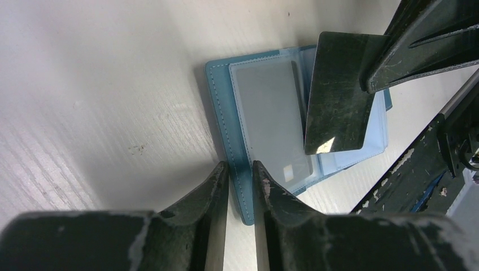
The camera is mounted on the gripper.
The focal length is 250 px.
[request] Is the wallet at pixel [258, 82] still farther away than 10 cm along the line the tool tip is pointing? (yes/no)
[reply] no
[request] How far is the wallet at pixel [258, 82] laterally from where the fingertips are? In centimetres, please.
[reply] right by 1.2 cm
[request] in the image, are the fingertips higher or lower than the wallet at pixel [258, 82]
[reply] lower
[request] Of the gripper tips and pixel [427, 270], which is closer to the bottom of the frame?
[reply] pixel [427, 270]
